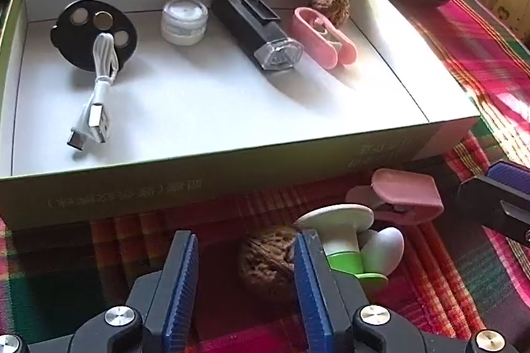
[request] Sliding the black light straight sideways in the image until it meets the green-and-white stopper, which direction would it travel: right or left?
[reply] right
[request] Does the left half of the photo contain more or less of the pink case at [409, 194] than the right half?
[reply] less
[request] For a viewer looking at a mirror reflection of this photo, which item sits on the left-hand side, the black light or the green-and-white stopper?
[reply] the green-and-white stopper
[request] If the camera's near clipping plane were pushed steadily outward, which of the pink clip or the green-and-white stopper would get clipped first?
[reply] the green-and-white stopper
[request] Reading the picture upward from its lower edge, which comes last, the green-and-white stopper or the pink clip?
[reply] the pink clip
